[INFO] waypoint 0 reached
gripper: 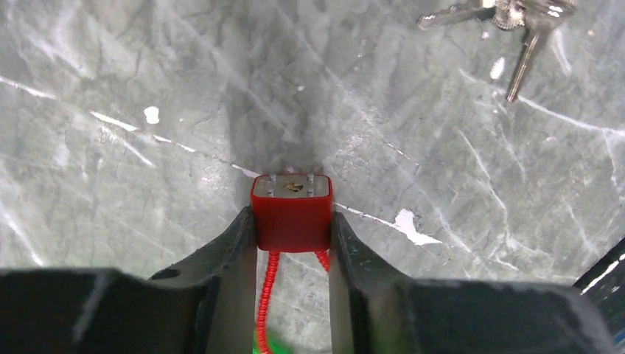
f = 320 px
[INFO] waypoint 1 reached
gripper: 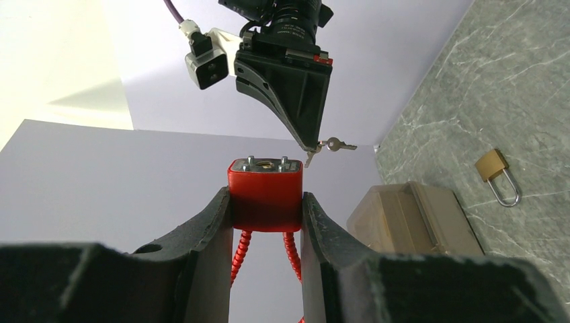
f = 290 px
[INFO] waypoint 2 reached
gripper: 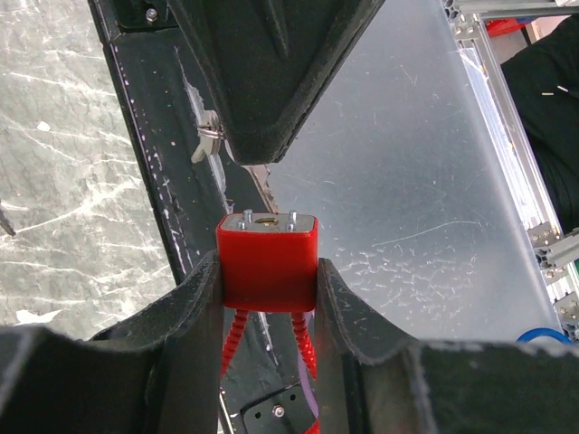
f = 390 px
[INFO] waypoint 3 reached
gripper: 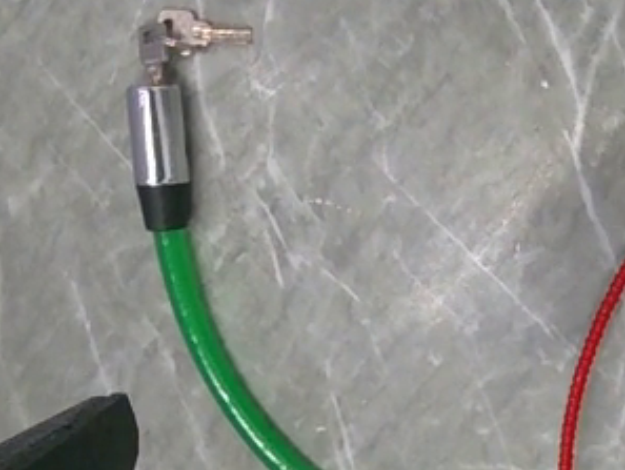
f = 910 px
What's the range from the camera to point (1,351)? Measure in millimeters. 446
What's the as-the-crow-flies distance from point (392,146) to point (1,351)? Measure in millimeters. 216
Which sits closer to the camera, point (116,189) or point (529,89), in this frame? point (529,89)
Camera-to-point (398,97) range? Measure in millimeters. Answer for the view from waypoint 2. 546
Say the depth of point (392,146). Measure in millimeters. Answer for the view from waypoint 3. 361
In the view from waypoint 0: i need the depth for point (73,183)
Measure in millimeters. 137
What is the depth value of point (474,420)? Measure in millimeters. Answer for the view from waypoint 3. 360
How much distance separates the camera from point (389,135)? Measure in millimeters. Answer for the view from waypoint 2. 526
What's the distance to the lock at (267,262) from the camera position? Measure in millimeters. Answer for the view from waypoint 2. 126
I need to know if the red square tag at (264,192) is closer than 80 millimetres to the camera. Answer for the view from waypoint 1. no
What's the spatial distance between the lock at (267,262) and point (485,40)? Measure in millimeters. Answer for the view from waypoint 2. 688
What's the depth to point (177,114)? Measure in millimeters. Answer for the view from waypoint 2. 421
